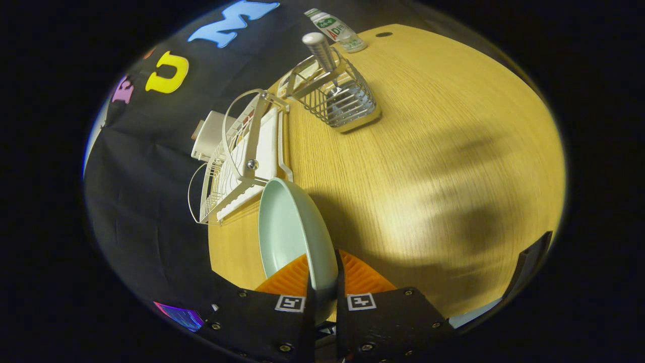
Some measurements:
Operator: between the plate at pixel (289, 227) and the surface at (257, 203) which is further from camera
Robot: The farther one is the surface at (257, 203).
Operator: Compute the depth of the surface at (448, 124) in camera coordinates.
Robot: Depth: 12.5 cm.
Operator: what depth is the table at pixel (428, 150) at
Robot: I'd say 13.6 cm.
